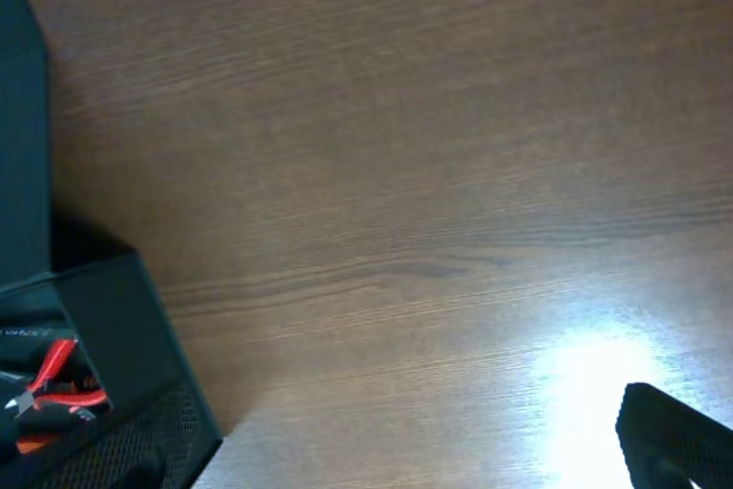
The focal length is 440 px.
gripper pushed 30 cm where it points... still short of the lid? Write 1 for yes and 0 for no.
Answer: 0
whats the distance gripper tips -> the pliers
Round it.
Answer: 38 cm.
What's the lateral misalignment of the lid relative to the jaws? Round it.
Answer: Left 27 cm.
